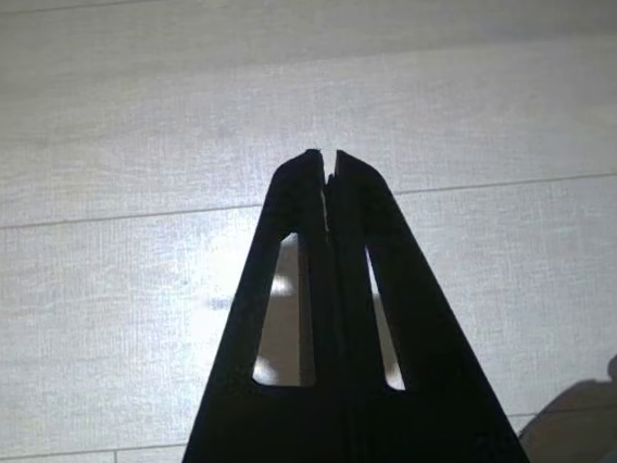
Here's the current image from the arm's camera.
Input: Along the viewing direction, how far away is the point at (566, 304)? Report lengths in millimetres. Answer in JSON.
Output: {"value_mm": 620}
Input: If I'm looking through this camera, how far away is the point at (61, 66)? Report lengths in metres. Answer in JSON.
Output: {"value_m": 0.621}
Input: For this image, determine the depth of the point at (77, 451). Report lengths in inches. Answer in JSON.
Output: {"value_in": 23.3}
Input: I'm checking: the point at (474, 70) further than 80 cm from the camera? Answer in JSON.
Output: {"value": false}
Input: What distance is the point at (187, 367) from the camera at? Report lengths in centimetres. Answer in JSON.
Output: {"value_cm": 60.2}
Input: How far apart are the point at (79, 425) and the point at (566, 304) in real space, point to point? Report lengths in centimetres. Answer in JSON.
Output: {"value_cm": 42.7}
